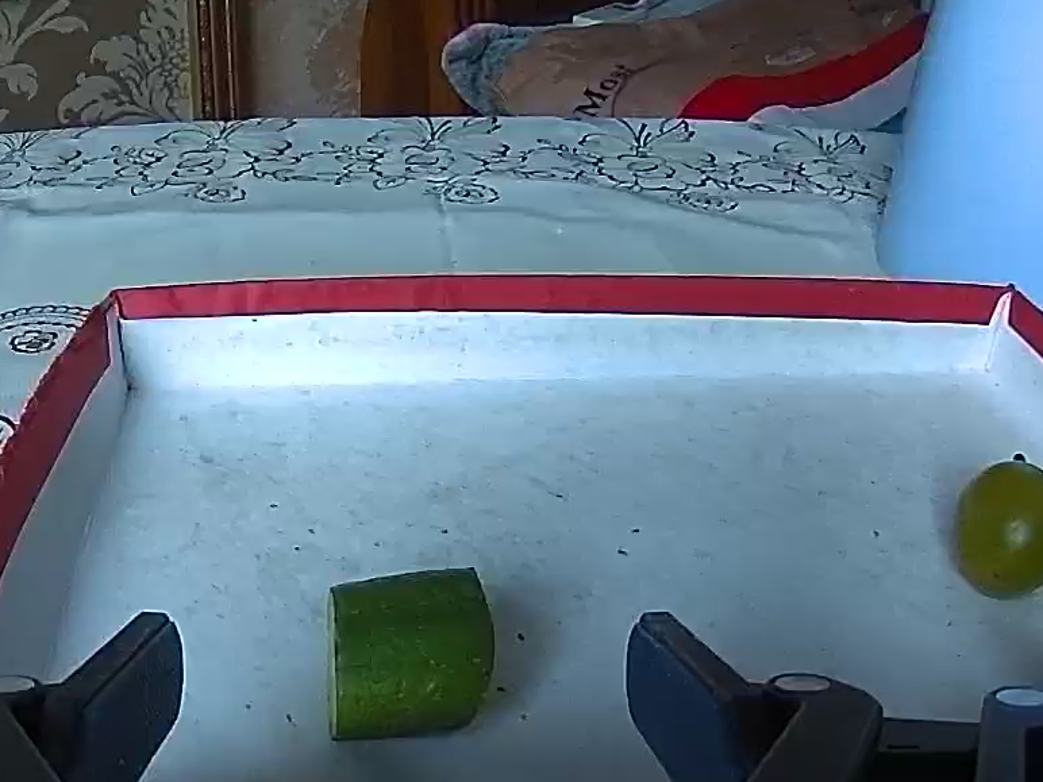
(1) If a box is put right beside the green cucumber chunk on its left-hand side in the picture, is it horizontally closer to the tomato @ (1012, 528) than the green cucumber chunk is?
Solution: no
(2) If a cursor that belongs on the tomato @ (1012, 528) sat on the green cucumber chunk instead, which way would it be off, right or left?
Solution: left
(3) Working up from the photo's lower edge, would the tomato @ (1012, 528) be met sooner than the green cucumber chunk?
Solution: no
